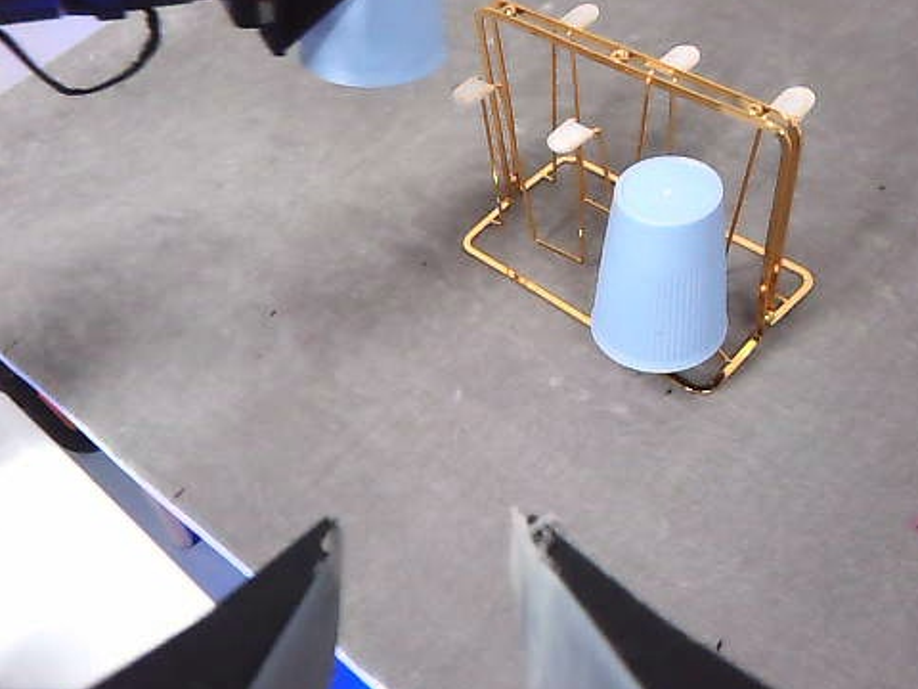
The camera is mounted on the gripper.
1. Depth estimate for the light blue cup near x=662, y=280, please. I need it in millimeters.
roughly 463mm
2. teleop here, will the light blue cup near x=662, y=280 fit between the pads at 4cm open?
no
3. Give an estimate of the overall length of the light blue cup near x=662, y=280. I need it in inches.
roughly 5in
